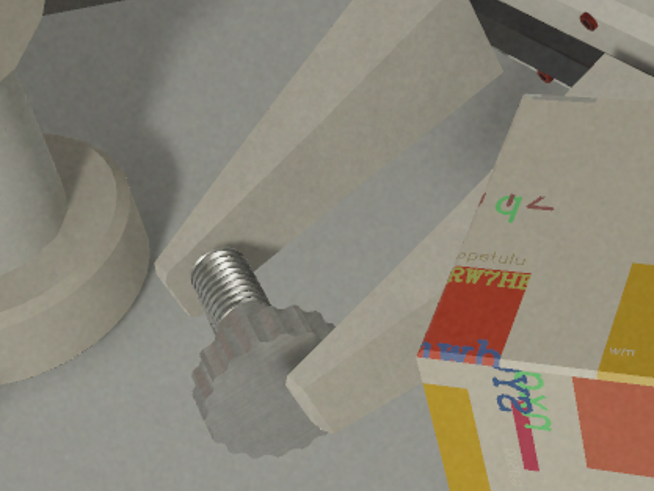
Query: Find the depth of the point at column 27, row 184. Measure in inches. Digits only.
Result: 25.4
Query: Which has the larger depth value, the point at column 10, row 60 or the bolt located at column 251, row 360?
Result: point at column 10, row 60
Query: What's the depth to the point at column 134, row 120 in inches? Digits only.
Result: 30.1
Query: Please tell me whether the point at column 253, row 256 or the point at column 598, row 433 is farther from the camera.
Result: point at column 253, row 256
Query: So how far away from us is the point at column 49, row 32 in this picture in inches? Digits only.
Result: 32.5
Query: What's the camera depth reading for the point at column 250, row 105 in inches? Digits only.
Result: 29.8
